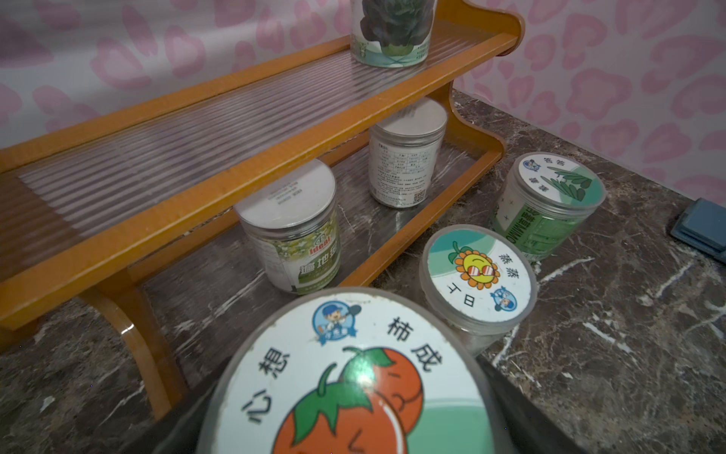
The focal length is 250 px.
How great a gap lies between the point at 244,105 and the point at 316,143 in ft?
0.287

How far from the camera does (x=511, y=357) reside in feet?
0.773

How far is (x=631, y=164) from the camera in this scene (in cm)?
46.4

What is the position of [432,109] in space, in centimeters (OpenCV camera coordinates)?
(8.6, -12.1, 28.0)

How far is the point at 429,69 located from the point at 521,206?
0.524ft

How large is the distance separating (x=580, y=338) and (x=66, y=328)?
0.510m

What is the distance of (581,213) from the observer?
237 mm

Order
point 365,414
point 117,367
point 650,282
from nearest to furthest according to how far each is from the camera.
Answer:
point 365,414 → point 117,367 → point 650,282

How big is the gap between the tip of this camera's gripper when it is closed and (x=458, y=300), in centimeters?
11.1

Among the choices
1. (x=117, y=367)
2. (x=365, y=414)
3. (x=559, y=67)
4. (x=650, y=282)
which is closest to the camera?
(x=365, y=414)

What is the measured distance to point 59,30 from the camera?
11.81 inches

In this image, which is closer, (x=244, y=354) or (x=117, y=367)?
(x=244, y=354)

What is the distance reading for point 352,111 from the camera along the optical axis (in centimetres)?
19.5

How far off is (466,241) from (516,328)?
114 millimetres

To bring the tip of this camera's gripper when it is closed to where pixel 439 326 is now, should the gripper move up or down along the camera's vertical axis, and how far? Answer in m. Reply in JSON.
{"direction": "up", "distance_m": 0.020}

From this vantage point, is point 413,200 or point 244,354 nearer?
point 244,354

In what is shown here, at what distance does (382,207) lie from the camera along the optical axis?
13.51 inches

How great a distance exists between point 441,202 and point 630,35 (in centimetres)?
42.6

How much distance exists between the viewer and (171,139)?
7.18 inches

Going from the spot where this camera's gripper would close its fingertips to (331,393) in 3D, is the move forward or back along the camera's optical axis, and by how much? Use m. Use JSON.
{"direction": "back", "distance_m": 0.026}

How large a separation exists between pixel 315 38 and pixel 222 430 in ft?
1.859

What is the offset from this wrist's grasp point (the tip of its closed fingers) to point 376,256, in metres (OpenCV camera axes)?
(0.024, -0.019, 0.185)

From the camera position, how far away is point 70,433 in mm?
204

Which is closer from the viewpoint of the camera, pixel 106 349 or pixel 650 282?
pixel 106 349

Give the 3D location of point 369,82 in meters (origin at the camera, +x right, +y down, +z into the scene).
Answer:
(0.014, -0.124, 0.234)

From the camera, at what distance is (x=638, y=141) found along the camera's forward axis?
44.6 centimetres

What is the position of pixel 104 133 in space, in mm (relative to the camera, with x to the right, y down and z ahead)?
(-184, -64, 186)
